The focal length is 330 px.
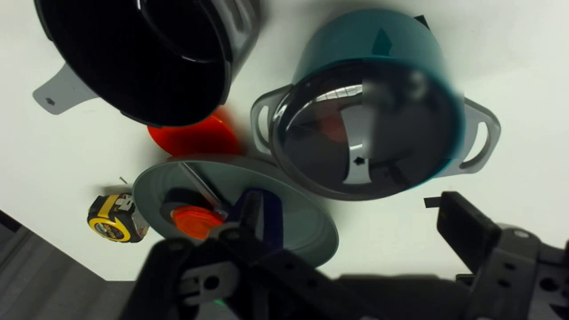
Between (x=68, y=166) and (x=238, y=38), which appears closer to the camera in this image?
(x=238, y=38)

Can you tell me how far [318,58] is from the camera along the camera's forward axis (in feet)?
0.619

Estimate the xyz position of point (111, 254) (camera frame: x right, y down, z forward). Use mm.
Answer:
(-336, 180, 630)

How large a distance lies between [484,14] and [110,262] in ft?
2.387

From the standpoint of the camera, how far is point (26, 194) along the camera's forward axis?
0.524 m

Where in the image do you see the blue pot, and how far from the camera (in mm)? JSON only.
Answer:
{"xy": [368, 37], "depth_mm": 183}

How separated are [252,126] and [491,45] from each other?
0.176m

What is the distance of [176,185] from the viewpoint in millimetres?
400

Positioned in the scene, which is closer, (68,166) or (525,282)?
(525,282)

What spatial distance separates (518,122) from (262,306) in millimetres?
270

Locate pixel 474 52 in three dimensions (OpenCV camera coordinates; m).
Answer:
(0.135, -0.077, 0.234)

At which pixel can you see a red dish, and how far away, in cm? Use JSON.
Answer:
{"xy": [195, 138], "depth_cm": 33.9}

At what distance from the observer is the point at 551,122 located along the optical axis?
0.261 metres

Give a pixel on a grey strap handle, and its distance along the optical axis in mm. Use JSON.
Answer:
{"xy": [354, 129], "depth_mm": 190}

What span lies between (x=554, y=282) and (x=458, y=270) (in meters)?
0.374

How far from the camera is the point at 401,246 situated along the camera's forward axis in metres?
0.425

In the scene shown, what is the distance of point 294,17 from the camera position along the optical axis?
0.240m

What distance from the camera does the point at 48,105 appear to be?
0.834 ft

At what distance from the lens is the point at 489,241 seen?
0.392ft

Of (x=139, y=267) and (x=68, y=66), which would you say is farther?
(x=139, y=267)

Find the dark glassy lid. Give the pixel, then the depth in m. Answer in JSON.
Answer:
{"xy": [310, 155], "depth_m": 0.212}
